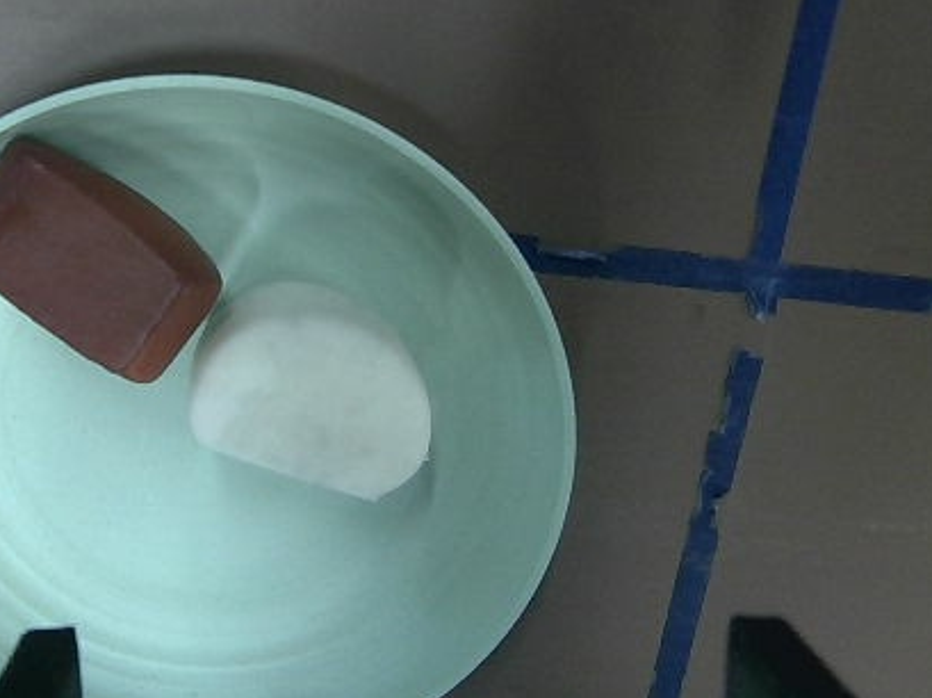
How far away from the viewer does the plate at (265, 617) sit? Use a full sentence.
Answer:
The distance between the lens and the plate is 31.4 cm.
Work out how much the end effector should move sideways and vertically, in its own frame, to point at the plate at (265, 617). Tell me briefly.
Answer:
It's 2.7 cm to the left and 6.1 cm down.
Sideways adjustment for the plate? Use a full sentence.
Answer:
With respect to the gripper tips, the lateral displacement of the plate is 2.7 cm to the left.
